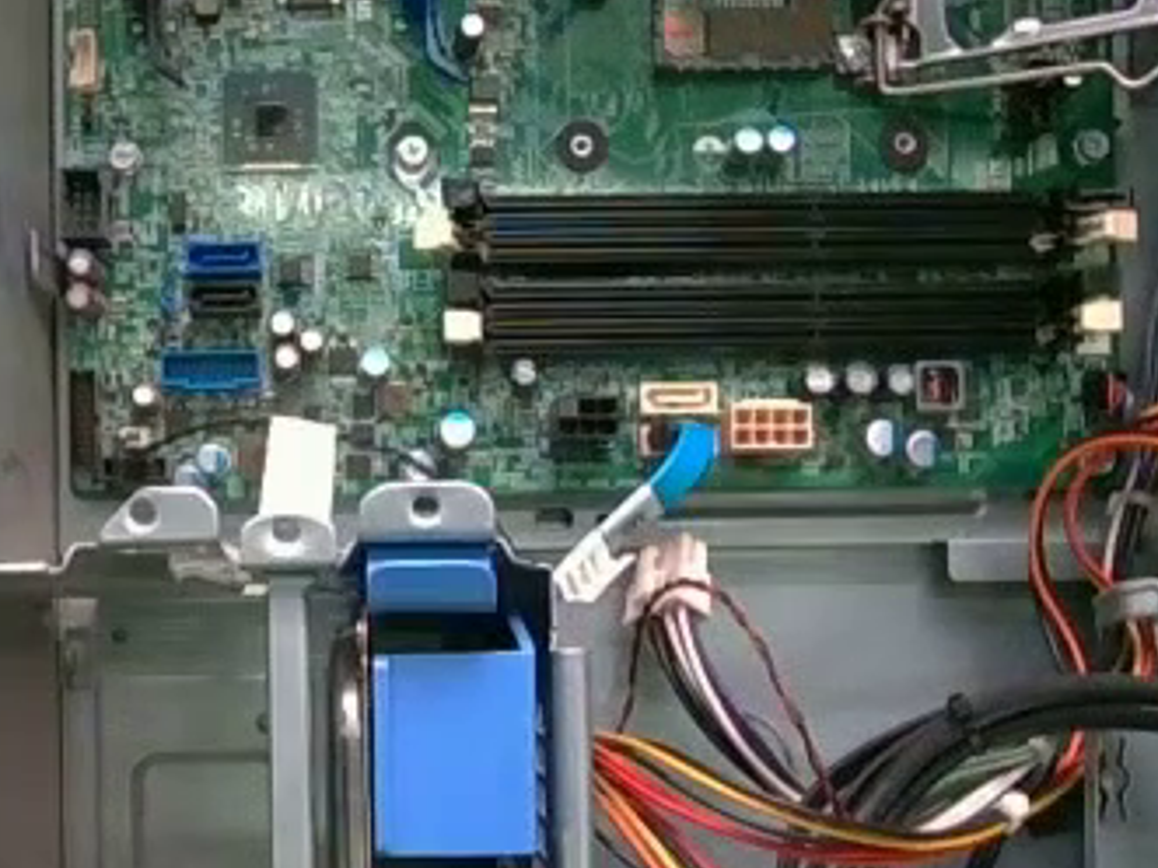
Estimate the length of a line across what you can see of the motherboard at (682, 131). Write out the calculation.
True size ≈ 24.3 cm
Endpoints: (61, 131), (1117, 131)
Apparent size = 1117 - 61 = 1056 px
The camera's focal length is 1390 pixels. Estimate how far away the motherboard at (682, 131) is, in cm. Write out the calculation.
Depth = focal length * true size / apparent size = 1390 * 24.3 / 1056 = 32.0 cm
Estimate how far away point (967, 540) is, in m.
0.321
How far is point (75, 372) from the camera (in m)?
0.311
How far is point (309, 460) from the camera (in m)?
0.264
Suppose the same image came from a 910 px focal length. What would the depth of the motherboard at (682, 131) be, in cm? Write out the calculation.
Depth = focal length * true size / apparent size = 910 * 24.3 / 1056 = 20.9 cm
